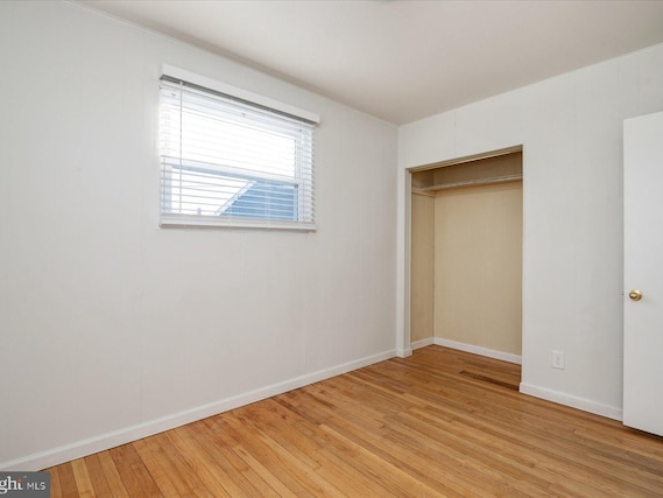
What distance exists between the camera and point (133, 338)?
88.8 inches

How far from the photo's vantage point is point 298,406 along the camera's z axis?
271 cm

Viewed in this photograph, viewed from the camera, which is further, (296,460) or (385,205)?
(385,205)

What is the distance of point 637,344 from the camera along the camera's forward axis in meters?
2.25

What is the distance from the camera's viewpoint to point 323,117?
10.7 ft

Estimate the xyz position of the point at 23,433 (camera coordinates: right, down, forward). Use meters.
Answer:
(-1.62, 0.97, 1.93)

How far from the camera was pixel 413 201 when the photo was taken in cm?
423

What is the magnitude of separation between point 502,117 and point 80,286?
342 centimetres

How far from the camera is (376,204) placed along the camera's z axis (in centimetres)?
377

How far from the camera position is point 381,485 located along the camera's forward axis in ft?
5.85

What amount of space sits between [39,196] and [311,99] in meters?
2.13

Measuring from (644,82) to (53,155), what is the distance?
3789mm

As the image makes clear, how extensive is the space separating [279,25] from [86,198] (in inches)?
61.3

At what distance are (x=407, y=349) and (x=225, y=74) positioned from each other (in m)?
3.22

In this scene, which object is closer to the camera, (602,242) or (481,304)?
(602,242)

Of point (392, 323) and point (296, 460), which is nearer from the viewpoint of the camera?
point (296, 460)

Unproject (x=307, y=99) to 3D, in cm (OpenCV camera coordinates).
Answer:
(-21, -132, 315)

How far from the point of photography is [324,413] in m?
2.59

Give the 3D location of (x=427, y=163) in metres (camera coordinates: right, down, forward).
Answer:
(1.01, -0.90, 3.71)

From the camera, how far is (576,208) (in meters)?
2.69

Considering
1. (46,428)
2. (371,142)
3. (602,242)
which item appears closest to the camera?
(46,428)

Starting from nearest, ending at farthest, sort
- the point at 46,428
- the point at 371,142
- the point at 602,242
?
the point at 46,428
the point at 602,242
the point at 371,142

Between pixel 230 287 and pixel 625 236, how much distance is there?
9.09 ft
